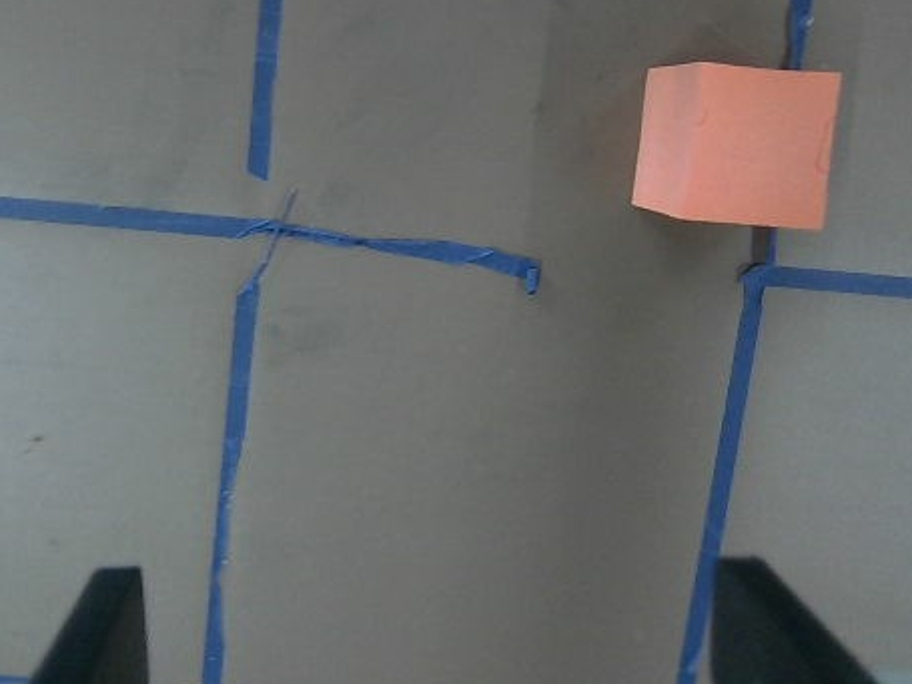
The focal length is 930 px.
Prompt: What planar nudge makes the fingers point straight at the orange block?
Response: right: 14.0 centimetres and up: 7.9 centimetres

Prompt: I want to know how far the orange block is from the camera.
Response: 37.1 centimetres

